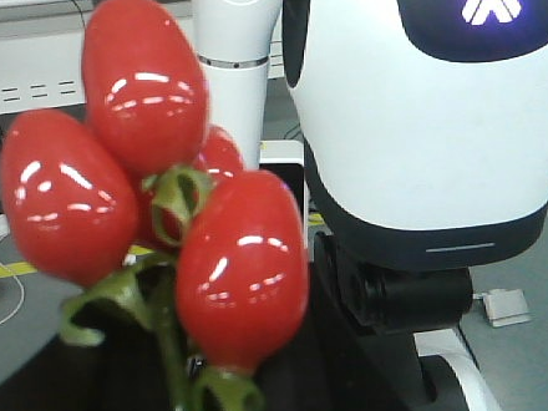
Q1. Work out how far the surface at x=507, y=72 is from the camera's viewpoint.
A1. 0.598 meters

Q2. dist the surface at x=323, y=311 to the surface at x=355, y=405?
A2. 0.020 meters

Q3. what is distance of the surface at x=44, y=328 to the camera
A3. 1.755 meters

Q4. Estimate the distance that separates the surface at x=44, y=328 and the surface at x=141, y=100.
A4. 1.822 meters

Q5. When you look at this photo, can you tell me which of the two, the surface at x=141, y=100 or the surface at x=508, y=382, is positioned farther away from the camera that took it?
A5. the surface at x=508, y=382

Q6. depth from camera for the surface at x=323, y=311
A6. 0.106 meters

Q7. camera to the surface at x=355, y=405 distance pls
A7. 0.088 meters

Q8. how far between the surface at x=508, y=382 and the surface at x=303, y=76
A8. 1.268 meters

